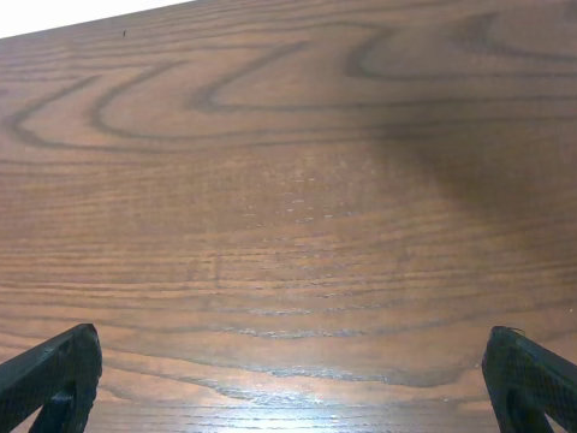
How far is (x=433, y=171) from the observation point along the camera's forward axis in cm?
28.6

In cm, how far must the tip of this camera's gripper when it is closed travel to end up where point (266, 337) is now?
20.1

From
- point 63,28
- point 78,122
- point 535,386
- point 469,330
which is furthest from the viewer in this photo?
point 63,28

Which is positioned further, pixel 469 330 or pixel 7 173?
pixel 7 173

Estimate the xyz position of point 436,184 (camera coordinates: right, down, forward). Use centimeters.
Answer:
(10.8, -2.3, 28.4)

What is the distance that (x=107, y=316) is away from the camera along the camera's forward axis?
1.047 ft

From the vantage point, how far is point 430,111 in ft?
0.969

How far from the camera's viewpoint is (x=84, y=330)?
0.090m

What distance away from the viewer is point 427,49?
1.002 ft

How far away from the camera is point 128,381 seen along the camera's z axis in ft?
0.998

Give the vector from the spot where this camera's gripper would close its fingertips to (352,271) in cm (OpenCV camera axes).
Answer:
(4.6, 0.5, 18.9)

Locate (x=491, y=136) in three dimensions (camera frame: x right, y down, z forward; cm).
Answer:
(14.8, -5.8, 28.2)

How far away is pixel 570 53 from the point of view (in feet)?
0.923

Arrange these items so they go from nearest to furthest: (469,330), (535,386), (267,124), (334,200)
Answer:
(535,386) → (469,330) → (334,200) → (267,124)

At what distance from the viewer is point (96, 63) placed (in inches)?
14.75

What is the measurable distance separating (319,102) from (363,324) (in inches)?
6.91

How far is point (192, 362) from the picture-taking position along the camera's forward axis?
29.6 centimetres

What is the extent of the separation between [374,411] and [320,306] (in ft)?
0.258

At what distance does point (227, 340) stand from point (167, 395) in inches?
2.45

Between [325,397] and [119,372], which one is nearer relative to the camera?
[325,397]

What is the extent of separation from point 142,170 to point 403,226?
8.79 inches

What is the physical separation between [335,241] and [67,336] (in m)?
0.223

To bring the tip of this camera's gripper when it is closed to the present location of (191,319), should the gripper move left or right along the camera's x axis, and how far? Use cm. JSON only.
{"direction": "left", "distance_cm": 7.6}

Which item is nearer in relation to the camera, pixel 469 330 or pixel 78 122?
pixel 469 330

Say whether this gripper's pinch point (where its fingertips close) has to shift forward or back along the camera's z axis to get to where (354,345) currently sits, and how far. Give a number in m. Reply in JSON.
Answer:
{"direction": "forward", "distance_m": 0.179}

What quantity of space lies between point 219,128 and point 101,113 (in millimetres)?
120

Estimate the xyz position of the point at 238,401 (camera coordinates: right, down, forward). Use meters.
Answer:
(-0.036, 0.134, 0.283)
